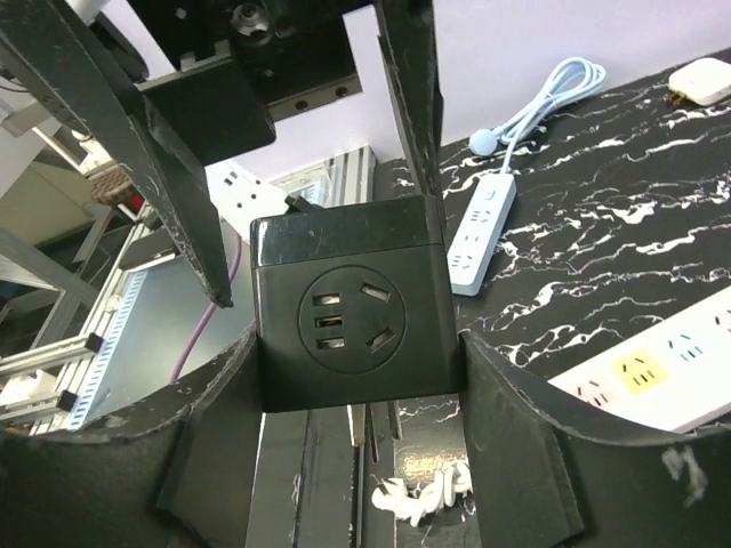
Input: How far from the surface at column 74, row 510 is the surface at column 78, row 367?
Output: 0.861 meters
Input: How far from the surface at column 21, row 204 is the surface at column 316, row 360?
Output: 3.242 meters
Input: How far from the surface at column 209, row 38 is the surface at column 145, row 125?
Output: 0.045 meters
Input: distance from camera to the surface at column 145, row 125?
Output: 0.163 meters
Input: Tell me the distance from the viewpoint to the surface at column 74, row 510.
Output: 0.054 meters
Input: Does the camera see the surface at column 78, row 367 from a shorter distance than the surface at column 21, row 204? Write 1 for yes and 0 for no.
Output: 1
